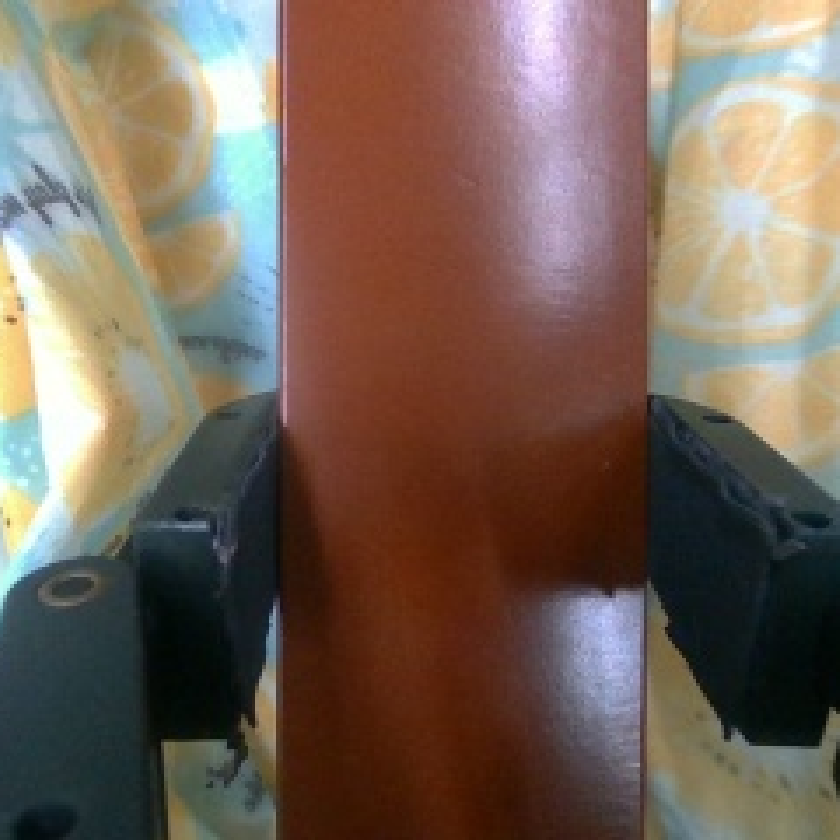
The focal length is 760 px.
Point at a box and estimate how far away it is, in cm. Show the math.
Pixel: (460, 351)
Edges: (288, 419), (645, 419)
Apparent size = 645 − 288 = 357 px
True size ≈ 4.1 cm
Depth = focal length × true size ÷ apparent size = 760 × 4.1 ÷ 357 = 8.7 cm
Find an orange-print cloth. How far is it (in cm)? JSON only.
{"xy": [803, 211], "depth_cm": 13.2}
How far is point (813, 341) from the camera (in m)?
0.127
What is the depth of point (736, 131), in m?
0.141
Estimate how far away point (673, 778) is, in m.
0.125
